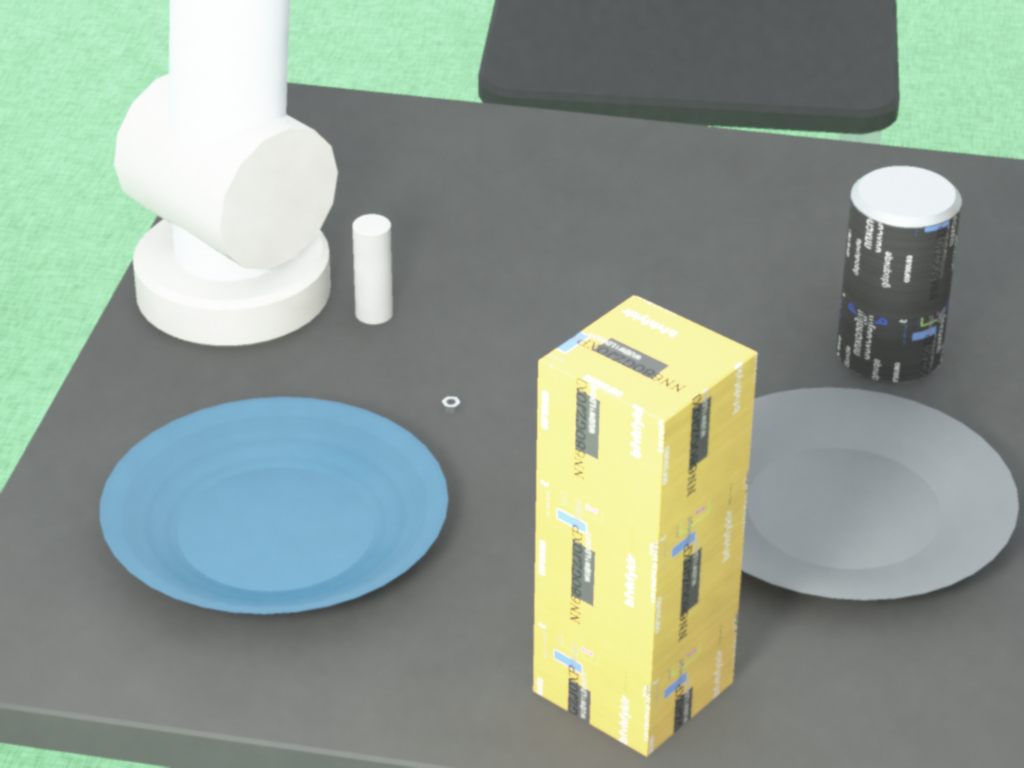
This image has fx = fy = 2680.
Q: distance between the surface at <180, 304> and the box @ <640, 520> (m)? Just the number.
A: 0.47
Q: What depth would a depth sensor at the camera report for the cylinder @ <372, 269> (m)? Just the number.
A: 1.68
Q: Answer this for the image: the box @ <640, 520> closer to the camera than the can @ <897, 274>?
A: yes
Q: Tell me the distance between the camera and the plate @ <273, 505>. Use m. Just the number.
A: 1.55
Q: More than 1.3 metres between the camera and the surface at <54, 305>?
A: yes
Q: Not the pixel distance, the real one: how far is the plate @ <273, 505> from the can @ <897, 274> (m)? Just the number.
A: 0.40
